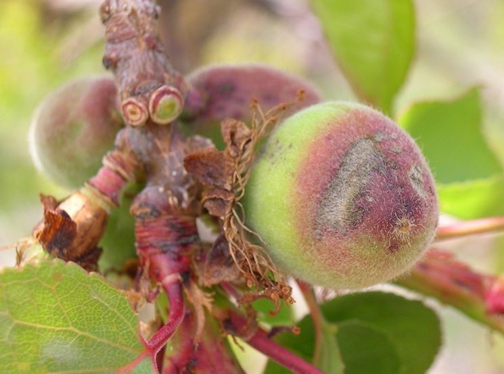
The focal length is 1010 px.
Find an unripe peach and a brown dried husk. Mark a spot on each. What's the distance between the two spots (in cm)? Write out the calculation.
Unripe peach: at (341, 197), depth ≈ 10.1 cm
Brown dried husk: at (233, 192), depth ≈ 10.9 cm
Offset in the image plane ≈ 1.1 cm
Depth offset = 10.9 − 10.1 = 0.8 cm
Distance = √(offset in the image plane² + depth offset²) = √(1.1² + 0.8²) = 1.4 cm
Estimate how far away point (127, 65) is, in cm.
11.7
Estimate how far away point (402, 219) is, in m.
0.100
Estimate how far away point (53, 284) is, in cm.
10.1
